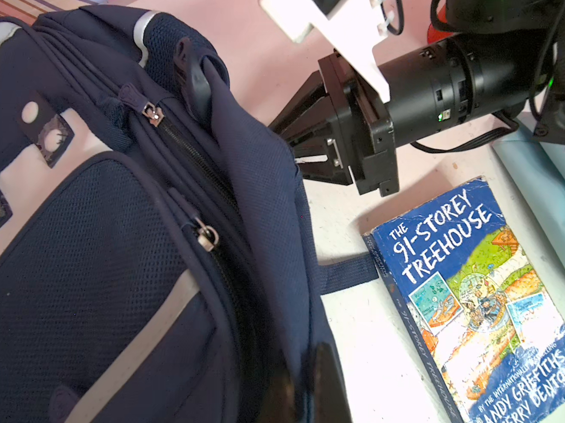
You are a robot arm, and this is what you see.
(1) Would pushing the blue paperback book toward the zip slider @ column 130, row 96 send it rightward in this image?
Solution: no
(2) To shrink the gap between the blue paperback book and the zip slider, which way in the picture should the blue paperback book be slid, right or left?
Solution: left
(3) With pixel rows counted downward from the top edge, which has the smaller row number, the blue paperback book or the zip slider?
Solution: the zip slider
(4) Which is safer from a crop that removes the bottom part of the photo, the blue paperback book or the zip slider?
Solution: the zip slider
